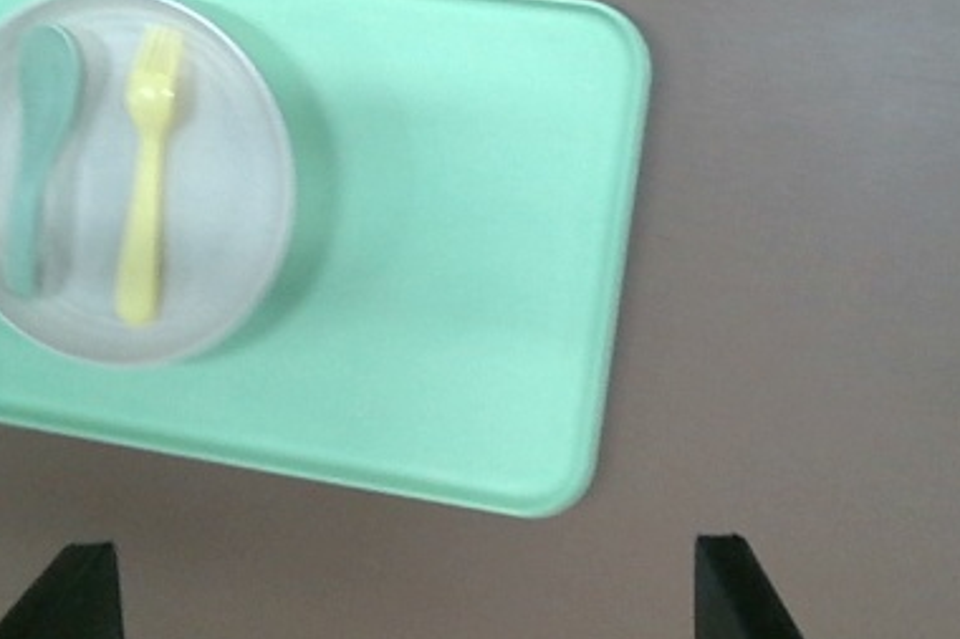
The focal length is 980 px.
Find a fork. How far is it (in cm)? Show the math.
Pixel: (150, 178)
Edges: (130, 327), (159, 25)
Size in the image = √((159 - 130)² + (327 - 25)²) = 303 px
True size ≈ 16.2 cm
Depth = focal length · true size / size in the image = 980 · 16.2 / 303 = 52.4 cm
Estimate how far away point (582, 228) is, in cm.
49.2
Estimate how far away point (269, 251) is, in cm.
51.1
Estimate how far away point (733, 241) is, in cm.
48.4
